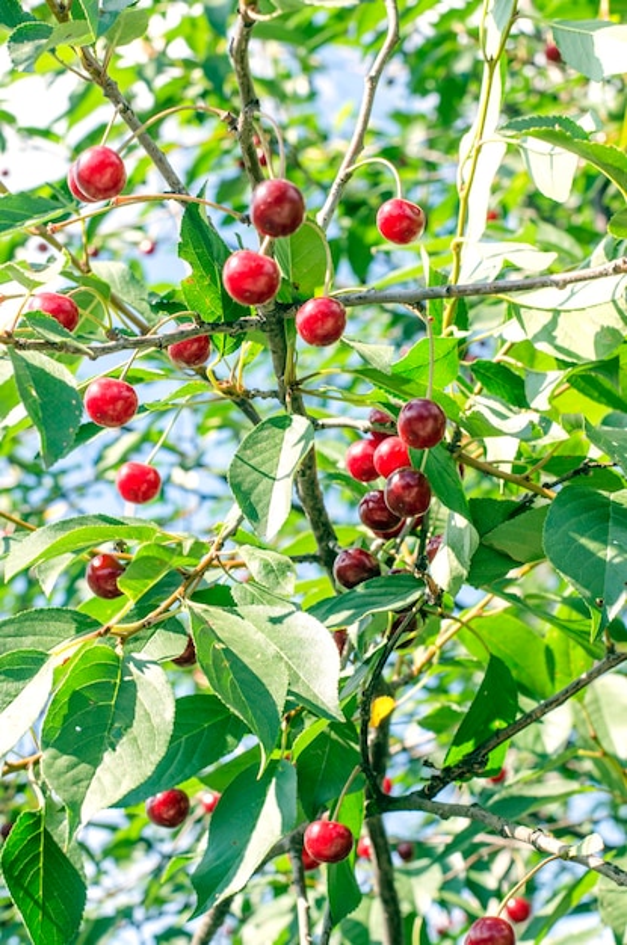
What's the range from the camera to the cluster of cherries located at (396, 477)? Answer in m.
0.560 meters from the camera.
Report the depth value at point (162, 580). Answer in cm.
55.9 centimeters from the camera.
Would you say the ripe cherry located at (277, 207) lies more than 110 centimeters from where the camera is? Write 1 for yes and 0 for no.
0
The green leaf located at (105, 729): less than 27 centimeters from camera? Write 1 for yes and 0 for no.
0
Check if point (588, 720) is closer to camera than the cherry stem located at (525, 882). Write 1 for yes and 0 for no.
0
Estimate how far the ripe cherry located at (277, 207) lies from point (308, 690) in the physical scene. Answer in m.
Just about 0.149 meters.
